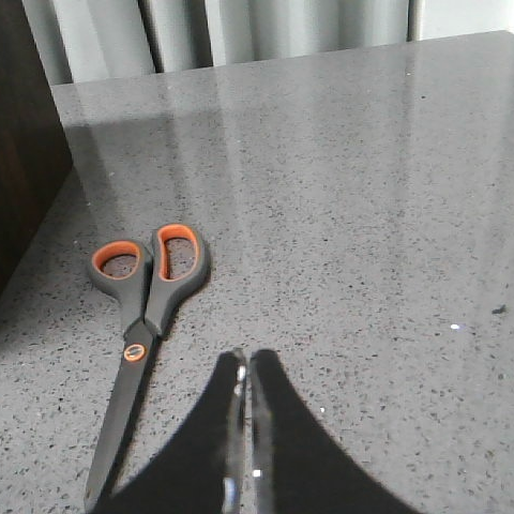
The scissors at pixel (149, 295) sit 0.19 m from the gripper's fingertips.
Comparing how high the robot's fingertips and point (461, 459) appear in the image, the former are higher.
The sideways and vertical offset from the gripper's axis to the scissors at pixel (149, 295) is 0.05 m to the left and 0.06 m down.
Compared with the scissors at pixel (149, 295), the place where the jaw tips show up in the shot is lower.
